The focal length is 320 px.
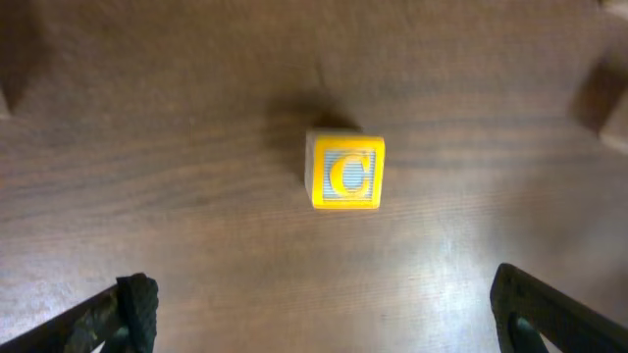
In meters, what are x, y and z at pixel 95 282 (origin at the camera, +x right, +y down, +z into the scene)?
(-0.114, 0.055, 0.164)

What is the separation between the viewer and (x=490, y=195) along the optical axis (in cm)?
17.9

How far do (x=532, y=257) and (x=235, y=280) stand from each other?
0.178 m

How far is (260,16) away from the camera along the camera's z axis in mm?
143

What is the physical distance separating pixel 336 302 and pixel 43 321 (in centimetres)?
15.6

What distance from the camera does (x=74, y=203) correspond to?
15.3 cm

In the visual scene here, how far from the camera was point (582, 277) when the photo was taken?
0.664 feet

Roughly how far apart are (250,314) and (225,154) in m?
0.092

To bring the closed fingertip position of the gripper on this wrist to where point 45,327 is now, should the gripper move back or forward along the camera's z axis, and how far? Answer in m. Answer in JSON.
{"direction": "back", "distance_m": 0.032}

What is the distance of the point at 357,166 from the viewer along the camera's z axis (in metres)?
0.134

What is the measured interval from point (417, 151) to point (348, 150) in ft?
0.177

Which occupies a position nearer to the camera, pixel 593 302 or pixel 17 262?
pixel 17 262

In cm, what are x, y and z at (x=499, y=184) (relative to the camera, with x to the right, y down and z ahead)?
(10.5, 0.4, 17.8)

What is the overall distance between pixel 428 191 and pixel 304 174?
2.71 inches

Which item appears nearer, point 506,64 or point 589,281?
point 506,64

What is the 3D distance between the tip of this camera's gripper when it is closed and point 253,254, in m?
0.082

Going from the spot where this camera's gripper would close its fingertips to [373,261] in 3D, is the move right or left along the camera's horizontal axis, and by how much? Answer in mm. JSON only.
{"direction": "right", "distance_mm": 34}

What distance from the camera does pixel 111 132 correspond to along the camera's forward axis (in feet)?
0.483

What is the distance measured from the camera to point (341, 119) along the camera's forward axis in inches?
6.25

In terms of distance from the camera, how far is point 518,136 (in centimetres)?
17.3

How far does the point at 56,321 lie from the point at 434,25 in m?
0.175

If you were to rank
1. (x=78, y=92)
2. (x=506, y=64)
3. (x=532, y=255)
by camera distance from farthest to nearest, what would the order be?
(x=532, y=255) > (x=506, y=64) > (x=78, y=92)

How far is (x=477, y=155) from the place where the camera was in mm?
172

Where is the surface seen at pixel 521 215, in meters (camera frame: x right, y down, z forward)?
(0.121, 0.022, 0.185)

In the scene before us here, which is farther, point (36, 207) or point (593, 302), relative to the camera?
point (593, 302)

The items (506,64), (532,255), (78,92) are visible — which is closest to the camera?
(78,92)

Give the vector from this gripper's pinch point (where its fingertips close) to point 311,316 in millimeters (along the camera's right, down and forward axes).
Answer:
(-1, 47, 90)
